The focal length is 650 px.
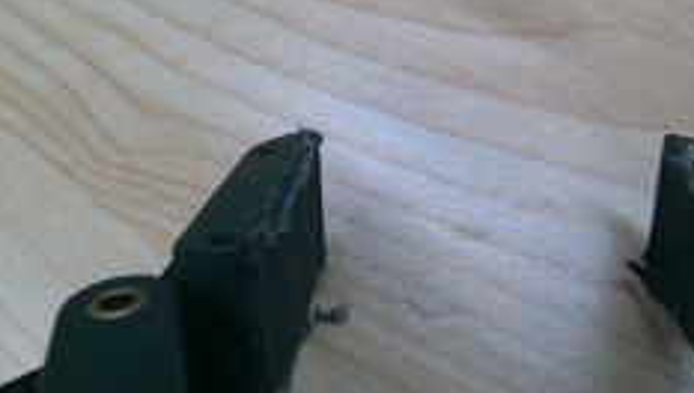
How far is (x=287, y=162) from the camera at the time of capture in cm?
8.6

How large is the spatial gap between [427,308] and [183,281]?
46 millimetres

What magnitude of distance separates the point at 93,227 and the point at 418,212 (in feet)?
0.182

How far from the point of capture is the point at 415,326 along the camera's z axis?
103 millimetres

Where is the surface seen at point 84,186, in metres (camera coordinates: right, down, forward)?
(-0.046, -0.002, 0.122)

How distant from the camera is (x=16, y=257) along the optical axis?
117 millimetres

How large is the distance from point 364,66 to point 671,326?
0.238ft

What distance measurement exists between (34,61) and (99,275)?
51mm

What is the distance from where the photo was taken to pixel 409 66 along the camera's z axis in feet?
0.412

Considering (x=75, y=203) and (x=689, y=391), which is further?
(x=75, y=203)

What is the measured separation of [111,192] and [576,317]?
82 mm

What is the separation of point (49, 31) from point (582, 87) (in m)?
0.108

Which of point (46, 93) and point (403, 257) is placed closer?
point (403, 257)

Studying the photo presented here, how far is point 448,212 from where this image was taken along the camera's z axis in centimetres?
11.1

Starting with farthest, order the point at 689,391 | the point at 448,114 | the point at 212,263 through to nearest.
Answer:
the point at 448,114 → the point at 689,391 → the point at 212,263

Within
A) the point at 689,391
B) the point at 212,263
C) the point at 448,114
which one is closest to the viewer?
the point at 212,263

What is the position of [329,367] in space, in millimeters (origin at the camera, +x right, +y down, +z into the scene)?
(-2, 26, 102)

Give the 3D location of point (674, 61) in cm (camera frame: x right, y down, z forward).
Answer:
(6.5, -2.7, 11.9)

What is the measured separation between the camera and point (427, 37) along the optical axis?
12.8 centimetres

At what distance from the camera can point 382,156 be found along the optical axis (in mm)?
117

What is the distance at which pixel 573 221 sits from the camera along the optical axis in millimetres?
107

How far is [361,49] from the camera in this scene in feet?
0.422
